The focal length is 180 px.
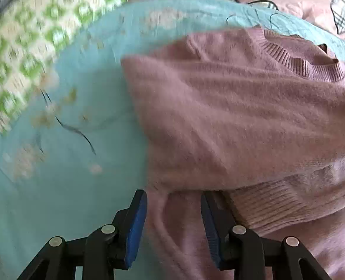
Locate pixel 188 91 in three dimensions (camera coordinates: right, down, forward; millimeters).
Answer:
(17, -52, 191)

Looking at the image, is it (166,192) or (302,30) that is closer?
(166,192)

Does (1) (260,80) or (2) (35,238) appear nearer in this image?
(2) (35,238)

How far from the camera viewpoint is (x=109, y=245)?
2.53 inches

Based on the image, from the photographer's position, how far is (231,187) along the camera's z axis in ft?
0.453

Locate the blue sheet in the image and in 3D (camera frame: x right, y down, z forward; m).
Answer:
(44,186), at (-0.143, 0.050, 0.164)

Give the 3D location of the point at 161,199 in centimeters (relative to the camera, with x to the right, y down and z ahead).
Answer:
(-0.9, 4.9, 14.7)

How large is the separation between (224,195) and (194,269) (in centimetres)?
6.6

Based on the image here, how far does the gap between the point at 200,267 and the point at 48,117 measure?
0.254m

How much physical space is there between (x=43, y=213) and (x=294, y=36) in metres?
0.445

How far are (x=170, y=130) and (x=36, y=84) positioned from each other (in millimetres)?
255

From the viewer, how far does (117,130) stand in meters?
0.193

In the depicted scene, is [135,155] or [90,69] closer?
[135,155]

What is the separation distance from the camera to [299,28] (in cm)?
26.5

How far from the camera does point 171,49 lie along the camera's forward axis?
226mm

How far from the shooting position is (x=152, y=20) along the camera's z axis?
28.2 centimetres

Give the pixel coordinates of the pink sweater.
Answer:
[266,115]

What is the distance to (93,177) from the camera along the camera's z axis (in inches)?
6.60

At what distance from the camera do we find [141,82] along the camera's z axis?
0.634 feet
